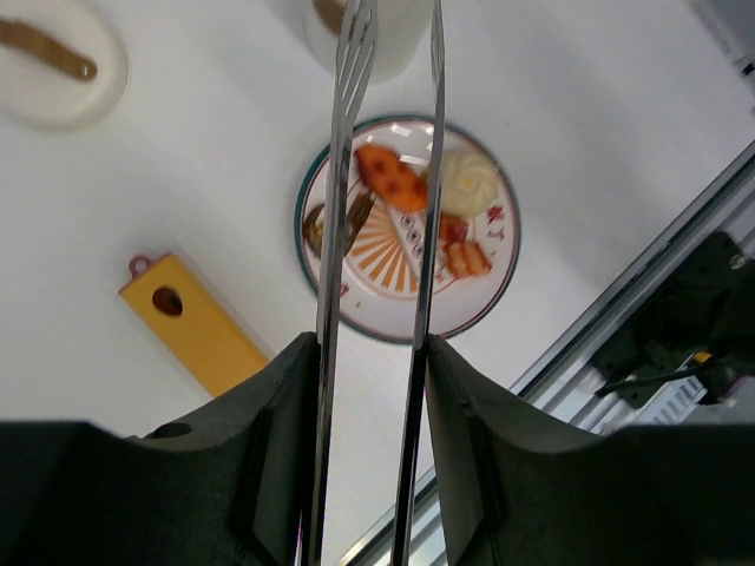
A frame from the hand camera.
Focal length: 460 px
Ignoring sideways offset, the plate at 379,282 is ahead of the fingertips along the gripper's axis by 184 millimeters.
